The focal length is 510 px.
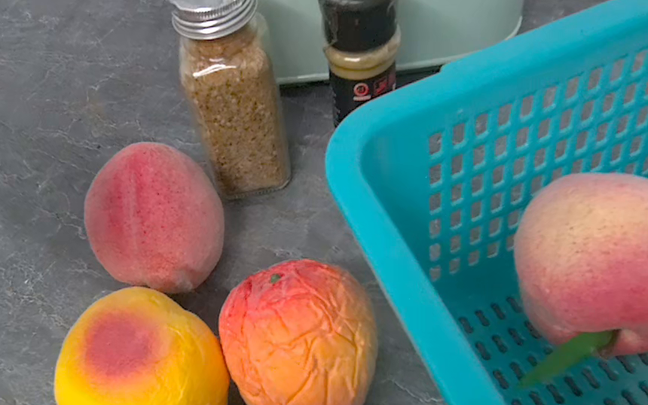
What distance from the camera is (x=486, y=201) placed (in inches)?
9.81

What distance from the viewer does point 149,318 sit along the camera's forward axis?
202mm

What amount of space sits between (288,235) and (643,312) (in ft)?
0.595

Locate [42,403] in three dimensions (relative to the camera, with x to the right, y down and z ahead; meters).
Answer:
(-0.153, 0.101, 0.248)

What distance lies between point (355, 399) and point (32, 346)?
0.195 metres

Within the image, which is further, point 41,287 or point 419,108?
point 41,287

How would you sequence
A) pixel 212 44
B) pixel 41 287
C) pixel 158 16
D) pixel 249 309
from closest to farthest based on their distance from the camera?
pixel 249 309
pixel 212 44
pixel 41 287
pixel 158 16

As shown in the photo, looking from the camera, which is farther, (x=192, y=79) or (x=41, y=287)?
(x=41, y=287)

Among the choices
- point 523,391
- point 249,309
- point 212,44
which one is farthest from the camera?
point 212,44

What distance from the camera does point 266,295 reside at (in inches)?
8.08

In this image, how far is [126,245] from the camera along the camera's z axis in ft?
0.804

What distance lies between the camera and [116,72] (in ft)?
1.423

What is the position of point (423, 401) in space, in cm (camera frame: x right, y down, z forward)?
(4.8, 9.1, 23.8)

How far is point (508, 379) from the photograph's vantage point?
0.240 metres

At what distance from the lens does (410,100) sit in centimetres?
21.3

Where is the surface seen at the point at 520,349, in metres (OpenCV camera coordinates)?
(0.095, 0.069, 0.250)

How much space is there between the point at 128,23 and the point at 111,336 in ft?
1.195

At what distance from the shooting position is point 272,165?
0.317 meters

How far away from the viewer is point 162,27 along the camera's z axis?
0.471 meters

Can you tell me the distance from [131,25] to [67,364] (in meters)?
0.363

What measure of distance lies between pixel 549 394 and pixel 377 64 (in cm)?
17.4

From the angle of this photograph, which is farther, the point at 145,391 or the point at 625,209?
the point at 625,209

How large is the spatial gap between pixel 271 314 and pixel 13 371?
0.175 metres
